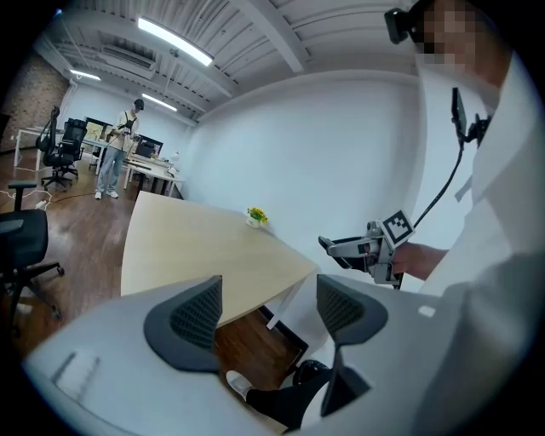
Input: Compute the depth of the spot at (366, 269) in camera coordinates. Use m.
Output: around 0.242 m
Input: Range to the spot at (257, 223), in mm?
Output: around 1180 mm
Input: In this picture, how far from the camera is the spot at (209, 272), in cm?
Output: around 38.9 cm
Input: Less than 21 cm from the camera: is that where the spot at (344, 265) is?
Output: no
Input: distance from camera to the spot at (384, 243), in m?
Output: around 0.209 m
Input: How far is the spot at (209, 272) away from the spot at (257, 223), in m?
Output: around 0.804 m
